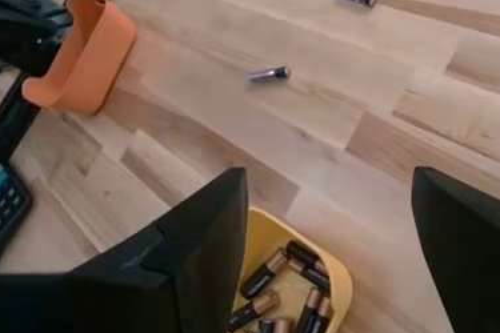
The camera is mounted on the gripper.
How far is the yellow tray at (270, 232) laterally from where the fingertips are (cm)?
3.0 cm to the left
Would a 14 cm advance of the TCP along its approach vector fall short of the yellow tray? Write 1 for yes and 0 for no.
1
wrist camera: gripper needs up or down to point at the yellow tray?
Down
